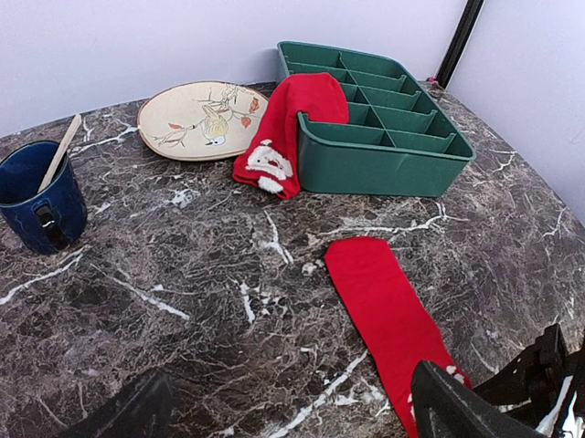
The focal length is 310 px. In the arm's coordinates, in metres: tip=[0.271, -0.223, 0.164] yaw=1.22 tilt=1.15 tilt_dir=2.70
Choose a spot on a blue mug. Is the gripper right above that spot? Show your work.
Blue mug: pixel (37, 195)
Spot straight below the gripper: (254, 421)
Offset right in the image ≈ -0.197 m
Offset up in the image ≈ 0.131 m
Image right, in the arm's axes = (cos(yaw), sin(yaw)) = (cos(1.22), sin(1.22)) = (0.344, 0.939)
Image up, in the arm's axes = (-sin(yaw), cos(yaw)) = (-0.939, 0.344)
Move = offset right · image right + offset up · image up = -0.197 · (0.344, 0.939) + 0.131 · (-0.939, 0.344) = (-0.191, -0.140) m
Goal = tip + move = (0.271, -0.223) + (-0.191, -0.140) = (0.080, -0.363) m
Length of the move = √((-0.191)² + (-0.140)²) = 0.237 m
Lined up (within 0.02 m)? 0.237 ≥ 0.02, so no
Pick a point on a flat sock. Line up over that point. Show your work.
Flat sock: pixel (384, 302)
Spot straight below the gripper: (254, 421)
Offset right in the image ≈ 0.121 m
Offset up in the image ≈ 0.108 m
Image right, in the arm's axes = (cos(yaw), sin(yaw)) = (cos(1.22), sin(1.22)) = (0.344, 0.939)
Image up, in the arm's axes = (-sin(yaw), cos(yaw)) = (-0.939, 0.344)
Move = offset right · image right + offset up · image up = 0.121 · (0.344, 0.939) + 0.108 · (-0.939, 0.344) = (-0.060, 0.151) m
Goal = tip + move = (0.271, -0.223) + (-0.060, 0.151) = (0.211, -0.072) m
Length of the move = √((-0.060)² + 0.151²) = 0.162 m
Lined up before moving (within 0.02 m)? 0.162 ≥ 0.02, so no
